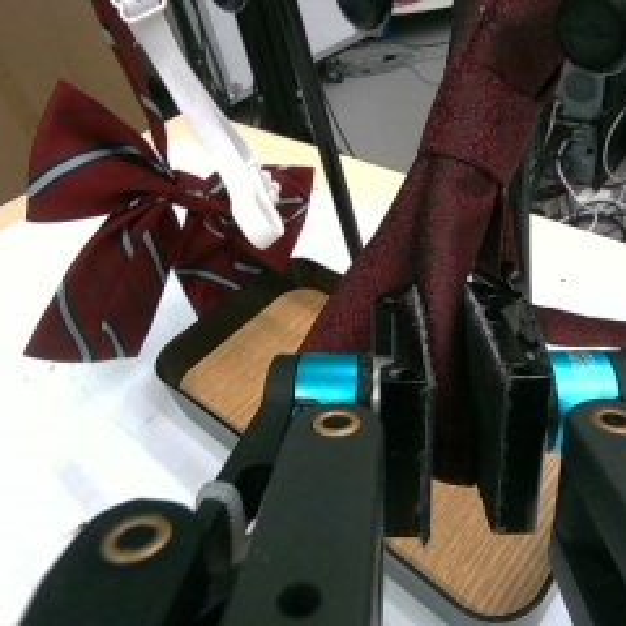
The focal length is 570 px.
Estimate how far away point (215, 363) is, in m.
0.29
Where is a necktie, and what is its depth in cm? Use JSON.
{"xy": [103, 176], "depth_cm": 23.7}
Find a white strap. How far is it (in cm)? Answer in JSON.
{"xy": [251, 189], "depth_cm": 21.2}
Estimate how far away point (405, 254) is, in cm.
8.9
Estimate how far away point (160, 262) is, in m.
0.28
